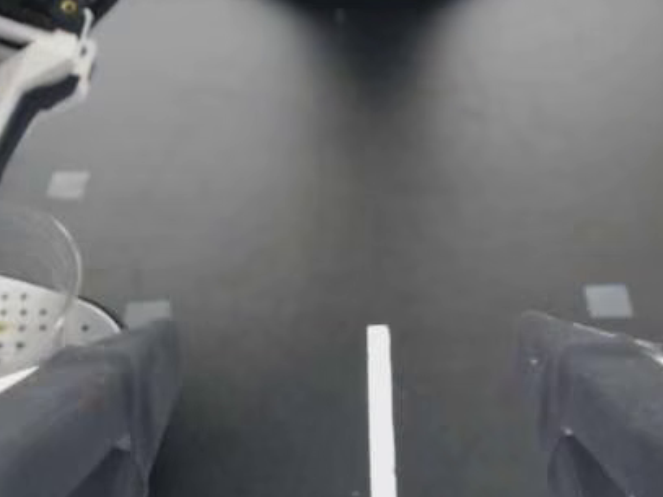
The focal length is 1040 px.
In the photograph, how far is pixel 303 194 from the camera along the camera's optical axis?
0.507 m

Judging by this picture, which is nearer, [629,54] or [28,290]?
[28,290]

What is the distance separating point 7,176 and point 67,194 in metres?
0.036

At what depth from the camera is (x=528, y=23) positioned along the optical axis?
0.594 metres

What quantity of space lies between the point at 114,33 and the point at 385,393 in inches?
11.68

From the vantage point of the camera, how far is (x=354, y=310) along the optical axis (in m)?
0.456

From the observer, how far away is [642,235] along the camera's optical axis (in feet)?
1.571

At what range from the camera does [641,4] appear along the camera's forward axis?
60.2cm

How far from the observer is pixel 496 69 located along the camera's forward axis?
56.8 centimetres

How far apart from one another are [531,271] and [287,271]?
0.362 feet

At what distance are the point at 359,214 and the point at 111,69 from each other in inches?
7.13

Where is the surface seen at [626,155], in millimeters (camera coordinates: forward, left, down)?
(516, -146, -46)

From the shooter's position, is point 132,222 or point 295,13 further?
point 295,13

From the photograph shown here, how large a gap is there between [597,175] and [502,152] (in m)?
0.048

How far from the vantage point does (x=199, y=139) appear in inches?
21.21

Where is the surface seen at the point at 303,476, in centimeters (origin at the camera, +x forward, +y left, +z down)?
(40.0, 1.1, 8.8)

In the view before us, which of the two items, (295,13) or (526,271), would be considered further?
(295,13)

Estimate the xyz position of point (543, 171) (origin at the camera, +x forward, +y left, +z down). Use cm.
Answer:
(51.1, -10.4, -3.8)

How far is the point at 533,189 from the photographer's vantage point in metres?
0.503

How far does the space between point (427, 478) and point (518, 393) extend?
0.181 ft

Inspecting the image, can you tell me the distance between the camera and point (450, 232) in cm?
48.5
